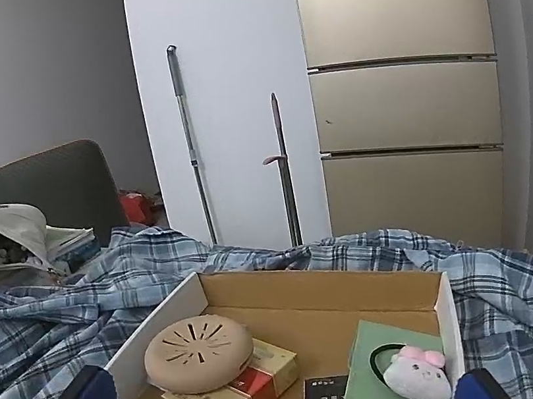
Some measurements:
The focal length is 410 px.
Query: If the round beige disc is struck on the side facing toward the green card near (365, 391), which way does it get knocked from the camera's view, right or left? Format: JSON
Result: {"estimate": "left"}
Query: If this photo were rotated 180 degrees, would the green card near (365, 391) end up right of centre? Format: JSON
Result: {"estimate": "no"}
